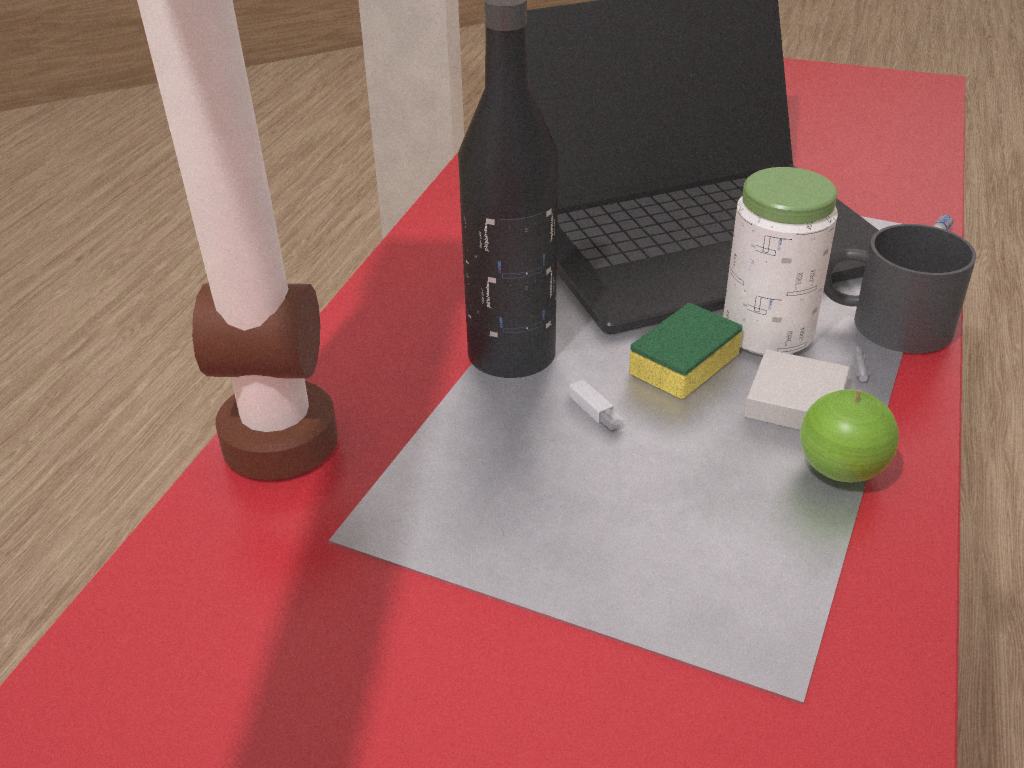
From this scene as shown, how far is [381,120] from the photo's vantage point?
250.1cm

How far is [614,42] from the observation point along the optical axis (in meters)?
1.09

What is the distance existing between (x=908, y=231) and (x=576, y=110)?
1.153 ft

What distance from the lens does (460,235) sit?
3.590 ft

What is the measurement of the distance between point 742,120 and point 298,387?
612 mm

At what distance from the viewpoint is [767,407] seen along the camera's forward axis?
83.8 cm

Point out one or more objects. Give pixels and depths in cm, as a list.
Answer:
- plug (595, 404): 84.8 cm
- mug (908, 295): 88.6 cm

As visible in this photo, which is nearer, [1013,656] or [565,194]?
[565,194]

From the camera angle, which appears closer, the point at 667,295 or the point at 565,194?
the point at 667,295

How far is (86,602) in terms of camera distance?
71.3cm

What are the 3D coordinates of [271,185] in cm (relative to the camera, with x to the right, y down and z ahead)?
(-69.9, -57.7, 312.2)

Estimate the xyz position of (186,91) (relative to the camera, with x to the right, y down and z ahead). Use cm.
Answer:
(-18.9, -16.9, 62.2)

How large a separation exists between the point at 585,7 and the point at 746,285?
14.63 inches

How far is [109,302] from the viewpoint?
2637 millimetres

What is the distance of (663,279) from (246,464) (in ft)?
1.38

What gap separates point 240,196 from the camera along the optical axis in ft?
2.21

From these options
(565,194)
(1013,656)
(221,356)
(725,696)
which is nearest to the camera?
(725,696)

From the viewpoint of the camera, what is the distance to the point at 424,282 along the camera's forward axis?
102.4 cm
